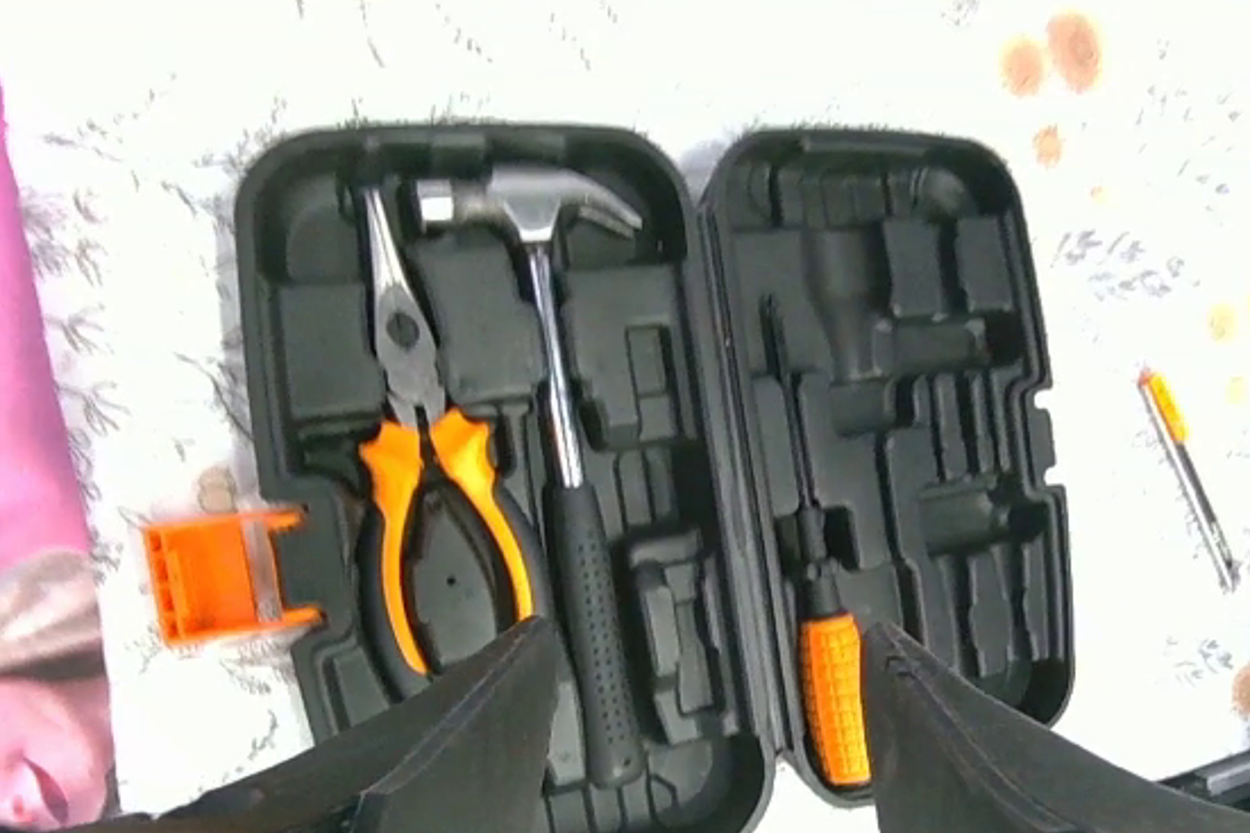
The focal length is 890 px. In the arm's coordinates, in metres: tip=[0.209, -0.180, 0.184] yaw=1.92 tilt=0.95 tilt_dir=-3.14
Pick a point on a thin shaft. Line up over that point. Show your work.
Thin shaft: at (556, 377)
Spot straight below the gripper: (510, 576)
Offset right in the image ≈ 0.014 m
Offset up in the image ≈ 0.066 m
Image right, in the arm's axes = (cos(yaw), sin(yaw)) = (cos(1.92), sin(1.92)) = (-0.342, 0.940)
Image up, in the arm's axes = (-sin(yaw), cos(yaw)) = (-0.940, -0.342)
Move = offset right × image right + offset up × image up = 0.014 × (-0.342, 0.940) + 0.066 × (-0.940, -0.342) = (-0.067, -0.009) m
Target = tip + move = (0.209, -0.180) + (-0.067, -0.009) = (0.142, -0.189) m
Distance to move = √((-0.067)² + (-0.009)²) = 0.068 m
Lined up before moving (within 0.02 m)? 0.068 ≥ 0.02, so no
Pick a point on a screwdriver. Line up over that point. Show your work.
Screwdriver: at (829, 648)
Spot straight below the gripper: (510, 576)
Offset right in the image ≈ 0.116 m
Offset up in the image ≈ -0.029 m
Image right, in the arm's axes = (cos(yaw), sin(yaw)) = (cos(1.92), sin(1.92)) = (-0.342, 0.940)
Image up, in the arm's axes = (-sin(yaw), cos(yaw)) = (-0.940, -0.342)
Move = offset right × image right + offset up × image up = 0.116 × (-0.342, 0.940) + (-0.029) × (-0.940, -0.342) = (-0.012, 0.119) m
Target = tip + move = (0.209, -0.180) + (-0.012, 0.119) = (0.197, -0.061) m
Distance to move = √((-0.012)² + 0.119²) = 0.120 m
Lined up before moving (within 0.02 m)? 0.120 ≥ 0.02, so no
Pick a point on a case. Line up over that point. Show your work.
Case: at (881, 241)
Spot straight below the gripper: (510, 576)
Offset right in the image ≈ 0.144 m
Offset up in the image ≈ 0.130 m
Image right, in the arm's axes = (cos(yaw), sin(yaw)) = (cos(1.92), sin(1.92)) = (-0.342, 0.940)
Image up, in the arm's axes = (-sin(yaw), cos(yaw)) = (-0.940, -0.342)
Move = offset right × image right + offset up × image up = 0.144 × (-0.342, 0.940) + 0.130 × (-0.940, -0.342) = (-0.171, 0.091) m
Target = tip + move = (0.209, -0.180) + (-0.171, 0.091) = (0.038, -0.089) m
Distance to move = √((-0.171)² + 0.091²) = 0.194 m
Lined up before moving (within 0.02 m)? 0.194 ≥ 0.02, so no
